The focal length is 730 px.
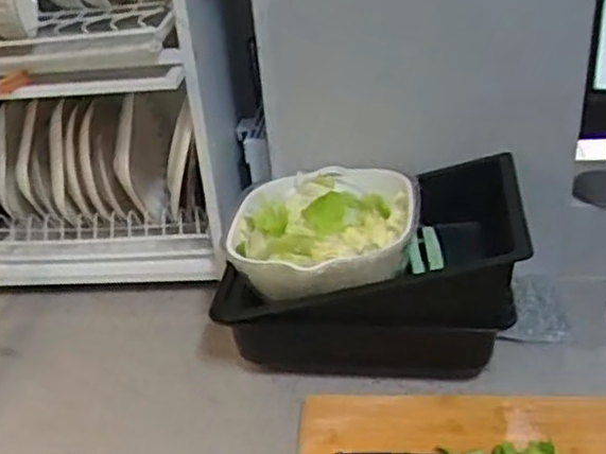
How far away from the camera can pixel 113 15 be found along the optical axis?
0.883 meters

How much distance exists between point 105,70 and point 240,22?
214 mm

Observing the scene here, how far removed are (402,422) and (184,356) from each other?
1.101 feet

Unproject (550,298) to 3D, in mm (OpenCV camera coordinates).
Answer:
(347, 101, 1048)

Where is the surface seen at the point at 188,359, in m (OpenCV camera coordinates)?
(-0.157, 0.181, 0.994)

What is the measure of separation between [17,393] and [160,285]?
248 millimetres

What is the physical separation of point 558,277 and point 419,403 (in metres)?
0.315

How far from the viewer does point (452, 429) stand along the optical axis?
2.637ft

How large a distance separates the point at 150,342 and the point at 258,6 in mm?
504

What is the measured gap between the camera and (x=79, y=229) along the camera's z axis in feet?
3.562

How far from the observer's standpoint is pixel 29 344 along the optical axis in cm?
102.4

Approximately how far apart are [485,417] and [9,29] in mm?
689

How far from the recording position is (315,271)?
80.6 cm

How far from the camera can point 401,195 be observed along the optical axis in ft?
2.959

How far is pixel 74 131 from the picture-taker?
1021 mm

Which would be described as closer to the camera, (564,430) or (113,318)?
(564,430)

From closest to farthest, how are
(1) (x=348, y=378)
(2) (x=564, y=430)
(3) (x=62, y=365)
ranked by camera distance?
(2) (x=564, y=430) → (1) (x=348, y=378) → (3) (x=62, y=365)

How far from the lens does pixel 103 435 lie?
897 mm

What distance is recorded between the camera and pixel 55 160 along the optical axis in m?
1.045

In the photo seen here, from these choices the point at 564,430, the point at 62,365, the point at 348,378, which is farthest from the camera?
the point at 62,365

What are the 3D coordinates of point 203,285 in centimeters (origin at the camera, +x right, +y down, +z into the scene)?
(-14.8, 8.7, 107.7)

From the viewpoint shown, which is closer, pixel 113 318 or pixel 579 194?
pixel 579 194
